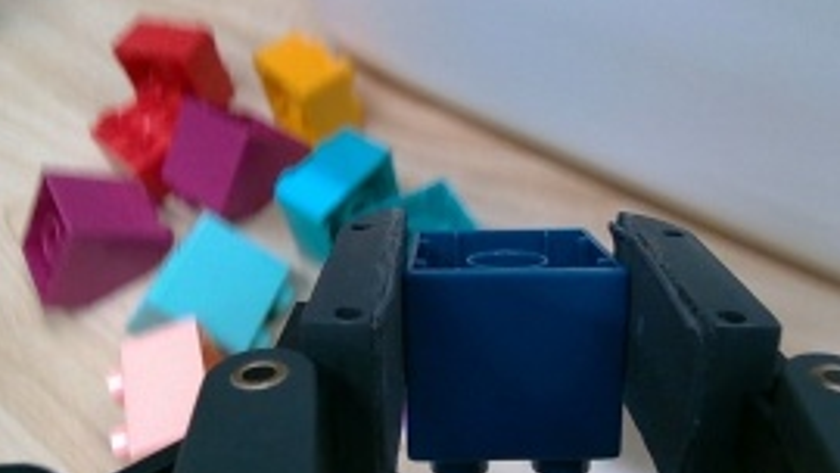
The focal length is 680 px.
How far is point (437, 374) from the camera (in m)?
0.097
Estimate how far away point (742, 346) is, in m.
0.073
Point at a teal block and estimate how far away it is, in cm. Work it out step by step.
Pixel: (222, 284)
Edges: (161, 267), (263, 328)
Span in pixels = sqrt((263 - 161)**2 + (328 - 267)**2) = 119 px
Actual span ~ 3.1 cm
Depth = focal length * actual span / span in pixels = 680 * 3.1 / 119 = 17.7 cm
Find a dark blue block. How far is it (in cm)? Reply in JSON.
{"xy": [514, 297], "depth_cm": 9.4}
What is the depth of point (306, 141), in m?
0.241
